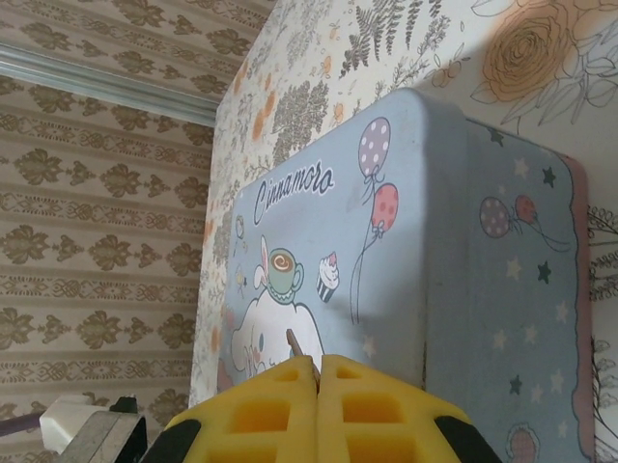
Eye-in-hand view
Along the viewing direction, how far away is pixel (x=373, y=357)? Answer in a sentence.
The estimated depth of pixel (x=373, y=357) from the camera is 9.8 centimeters.
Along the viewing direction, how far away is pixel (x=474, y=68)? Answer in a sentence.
The estimated depth of pixel (x=474, y=68) from the camera is 17.7 centimeters.
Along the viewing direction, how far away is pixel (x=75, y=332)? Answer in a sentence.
The estimated depth of pixel (x=75, y=332) from the camera is 66.1 centimeters.
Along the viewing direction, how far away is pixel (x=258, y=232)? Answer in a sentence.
The estimated depth of pixel (x=258, y=232) from the camera is 19.2 centimeters.
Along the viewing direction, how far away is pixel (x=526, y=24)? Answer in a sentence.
The estimated depth of pixel (x=526, y=24) from the camera is 15.4 centimeters.
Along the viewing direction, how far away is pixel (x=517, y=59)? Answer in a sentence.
The estimated depth of pixel (x=517, y=59) from the camera is 15.6 centimeters.
